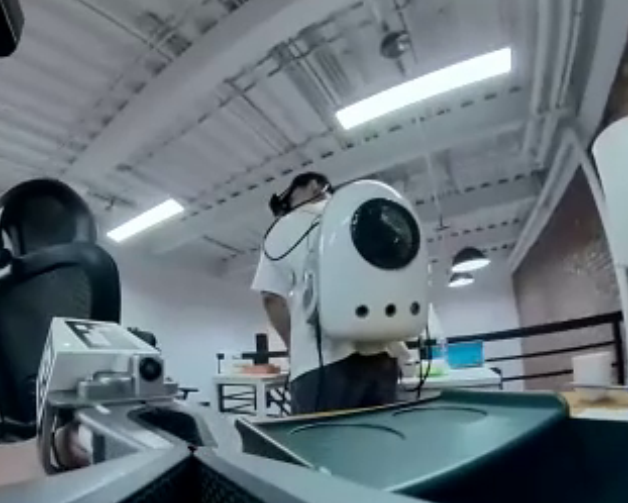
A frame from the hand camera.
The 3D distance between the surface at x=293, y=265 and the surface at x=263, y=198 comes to one hundred eight inches.
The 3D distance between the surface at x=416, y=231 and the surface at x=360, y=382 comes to fifteen inches.
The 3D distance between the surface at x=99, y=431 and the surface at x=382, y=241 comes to twenty-one inches.
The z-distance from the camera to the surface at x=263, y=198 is one hundred forty inches.
